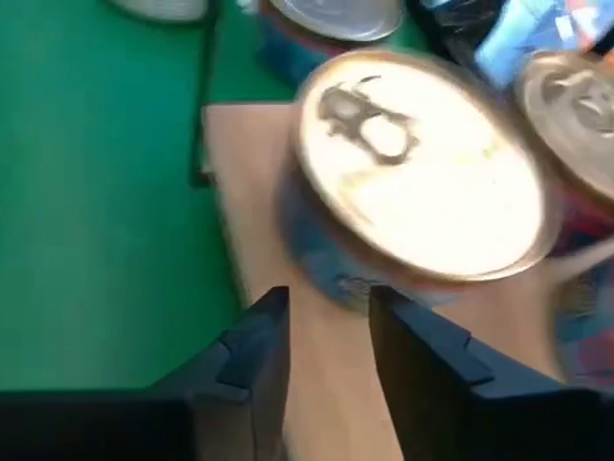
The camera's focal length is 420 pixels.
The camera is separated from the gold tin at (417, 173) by 11.8 cm.
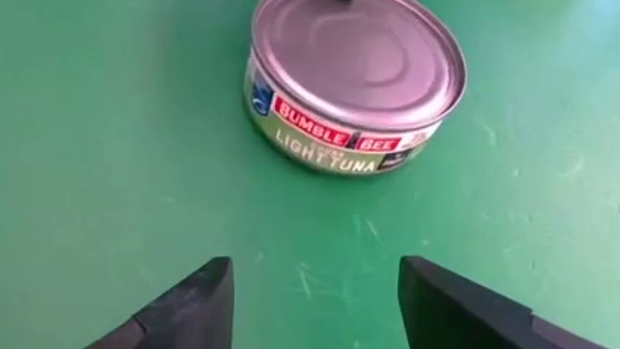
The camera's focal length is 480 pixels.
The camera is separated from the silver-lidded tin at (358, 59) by 18.8 cm.
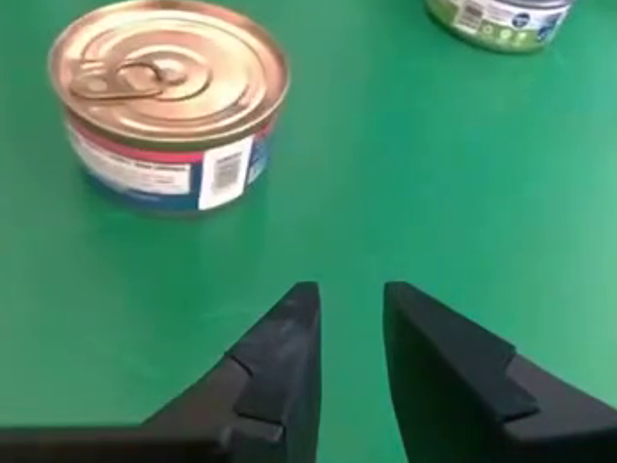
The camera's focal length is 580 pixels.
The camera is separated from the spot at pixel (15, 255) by 19.6 cm.
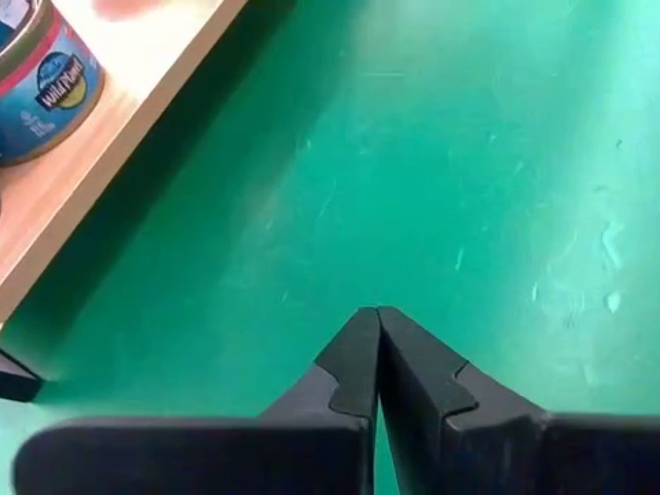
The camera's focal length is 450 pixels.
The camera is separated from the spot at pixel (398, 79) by 23.3 cm.
